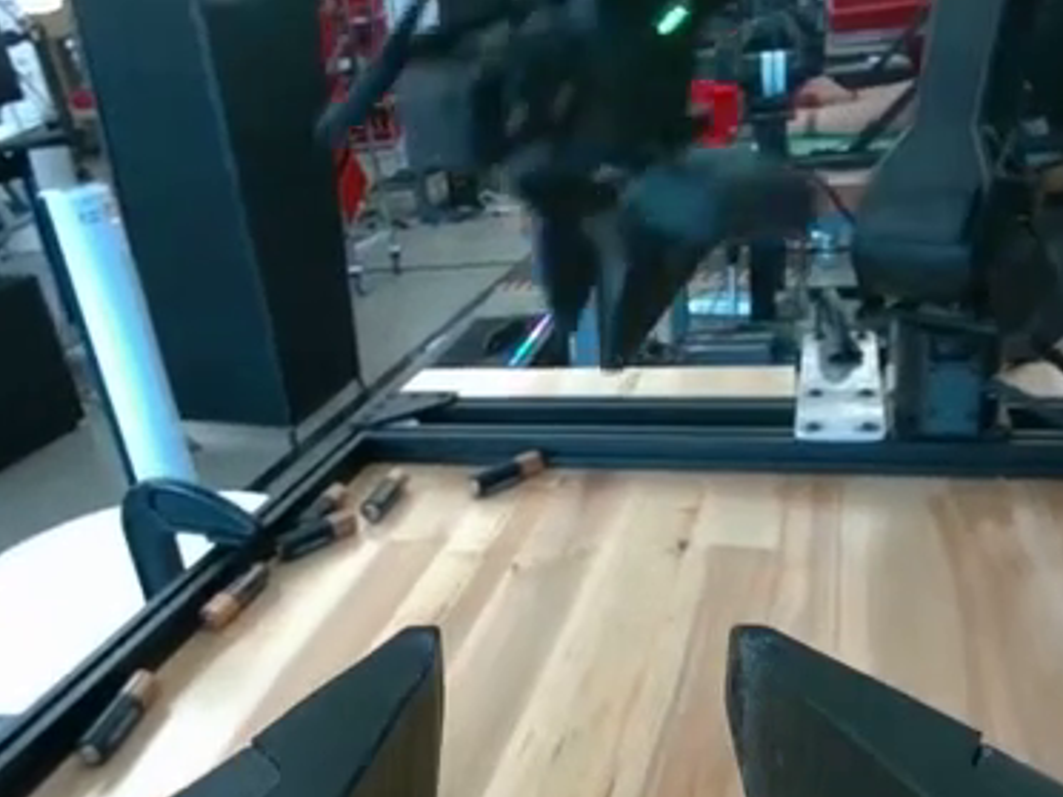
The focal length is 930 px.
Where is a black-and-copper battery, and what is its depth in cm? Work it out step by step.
Pixel: (118, 721)
Opposite edges: (85, 762), (153, 678)
Apparent size = sqrt((153 - 85)^2 + (762 - 678)^2) = 108 px
Physical size: about 4.7 cm
Depth = focal length * physical size / apparent size = 930 * 4.7 / 108 = 40.5 cm
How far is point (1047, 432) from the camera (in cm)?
51.1
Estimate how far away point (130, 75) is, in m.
2.703
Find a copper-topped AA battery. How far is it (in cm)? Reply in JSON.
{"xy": [327, 529], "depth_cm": 53.3}
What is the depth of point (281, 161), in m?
2.917
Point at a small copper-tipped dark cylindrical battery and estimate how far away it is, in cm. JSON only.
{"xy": [512, 472], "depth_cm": 57.7}
